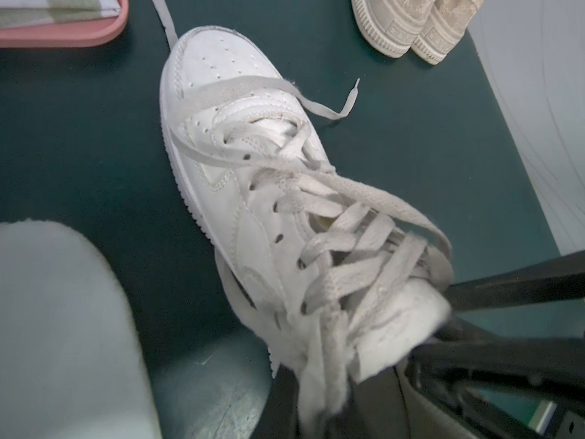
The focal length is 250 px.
fingertips to the shoe at pixel [249, 191] (centimetres): 7
the pink tray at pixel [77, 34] alignment move from the gripper's centerline (centimetres; count right and down as positive): -13, -11
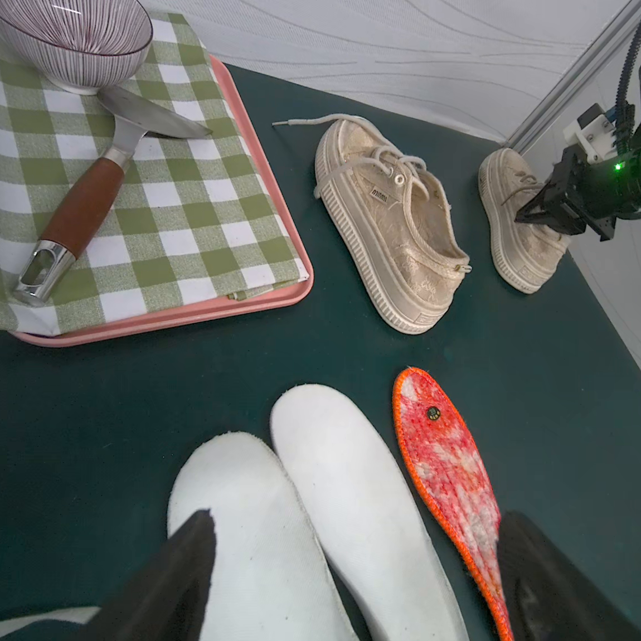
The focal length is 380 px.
fingertips to the beige shoe at pixel [377, 187] (centimetres): 31
